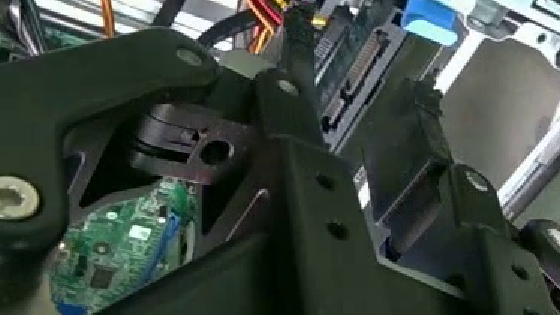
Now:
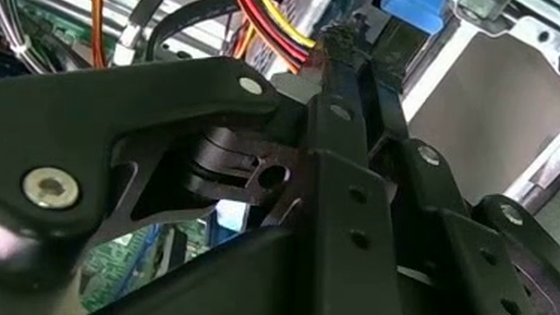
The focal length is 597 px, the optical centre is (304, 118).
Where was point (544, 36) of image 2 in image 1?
[541, 37]
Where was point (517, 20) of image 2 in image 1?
[518, 24]
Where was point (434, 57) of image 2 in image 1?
[447, 63]
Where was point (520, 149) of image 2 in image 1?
[519, 130]
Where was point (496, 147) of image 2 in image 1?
[496, 127]
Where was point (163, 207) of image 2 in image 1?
on the gripper
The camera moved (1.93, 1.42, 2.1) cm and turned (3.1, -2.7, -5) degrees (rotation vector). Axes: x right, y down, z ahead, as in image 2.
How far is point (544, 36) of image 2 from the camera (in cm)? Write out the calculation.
Match in image 1: (541, 37)
Lens distortion: small
Without the rotation = (541, 37) rotated by (-3.1, 2.7, 5) degrees = (578, 91)
Disparity in y = 91 - 36 = 55 px
Pixels from centre = 91 - 118 = -27 px
Depth = (focal length · move down - pixels from centre · move ahead) / disparity = (597 · 1.42 - (-27) · 2.1) / 55 = (847.74 - (-56.7)) / 55 = 904.44 / 55 = 16.4 cm
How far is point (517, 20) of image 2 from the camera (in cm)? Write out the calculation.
Match in image 1: (518, 24)
Lens distortion: small
Without the rotation = (518, 24) rotated by (-3.1, 2.7, 5) degrees = (555, 76)
Disparity in y = 76 - 20 = 56 px
Pixels from centre = 76 - 118 = -42 px
Depth = (focal length · move down - pixels from centre · move ahead) / disparity = (597 · 1.42 - (-42) · 2.1) / 56 = (847.74 - (-88.2)) / 56 = 935.94 / 56 = 16.7 cm
